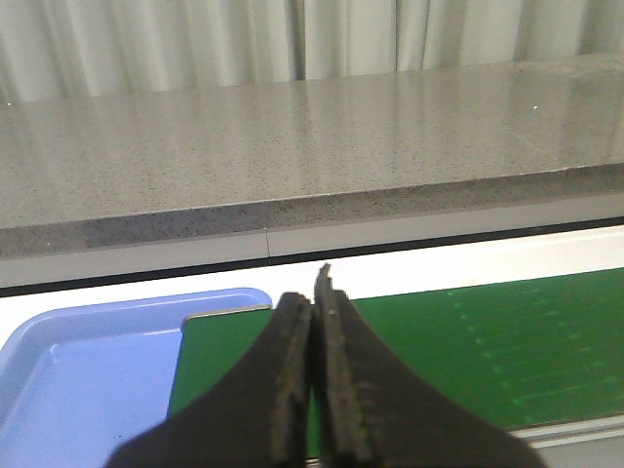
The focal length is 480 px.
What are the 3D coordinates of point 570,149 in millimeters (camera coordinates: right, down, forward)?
(337, -82, 630)

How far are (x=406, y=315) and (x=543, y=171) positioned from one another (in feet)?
0.973

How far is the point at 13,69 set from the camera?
1056mm

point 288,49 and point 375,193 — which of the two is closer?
point 375,193

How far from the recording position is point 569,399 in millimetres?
327

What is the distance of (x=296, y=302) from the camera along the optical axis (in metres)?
0.111

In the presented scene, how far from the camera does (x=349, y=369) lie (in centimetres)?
7.9

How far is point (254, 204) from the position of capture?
57.2 cm

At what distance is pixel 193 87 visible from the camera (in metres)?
1.133

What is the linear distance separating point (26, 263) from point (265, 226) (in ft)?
0.950

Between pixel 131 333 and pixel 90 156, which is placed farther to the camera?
pixel 90 156

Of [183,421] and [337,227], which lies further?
[337,227]

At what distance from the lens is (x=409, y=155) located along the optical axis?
0.668 m

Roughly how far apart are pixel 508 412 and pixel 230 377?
0.999 ft

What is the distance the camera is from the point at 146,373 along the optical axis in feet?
1.522

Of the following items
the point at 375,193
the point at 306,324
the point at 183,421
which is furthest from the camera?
the point at 375,193

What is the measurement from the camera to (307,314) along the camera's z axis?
112 millimetres

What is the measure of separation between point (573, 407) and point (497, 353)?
0.201ft

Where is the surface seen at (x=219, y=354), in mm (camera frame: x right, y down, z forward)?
(-76, 116, 393)

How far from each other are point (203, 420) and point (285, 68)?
1.111m

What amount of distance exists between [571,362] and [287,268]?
1.115ft

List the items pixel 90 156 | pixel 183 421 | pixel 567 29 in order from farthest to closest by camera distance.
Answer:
pixel 567 29 > pixel 90 156 > pixel 183 421

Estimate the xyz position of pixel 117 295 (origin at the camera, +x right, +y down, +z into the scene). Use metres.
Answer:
(-0.235, 0.100, 0.577)
